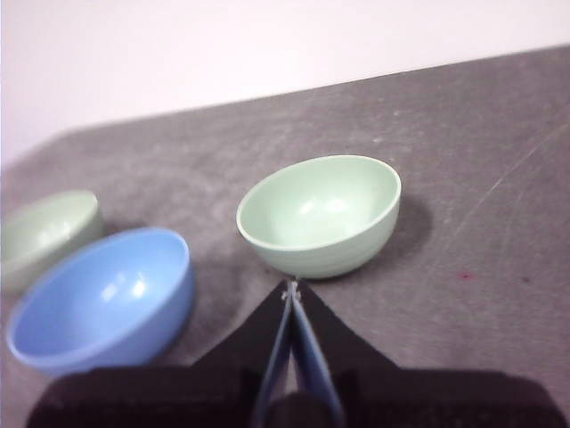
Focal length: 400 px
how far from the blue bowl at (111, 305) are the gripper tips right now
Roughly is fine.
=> Approx. 284 mm
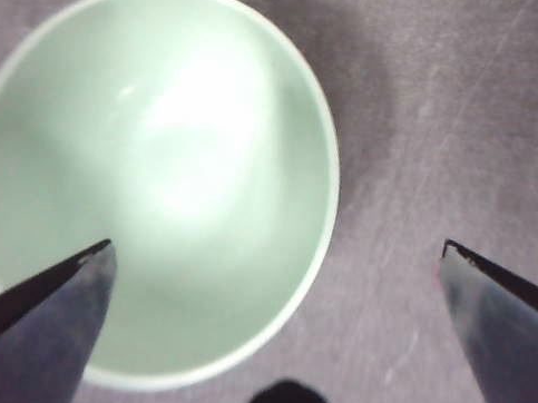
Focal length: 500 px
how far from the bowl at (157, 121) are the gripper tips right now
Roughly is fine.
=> Approx. 114 mm
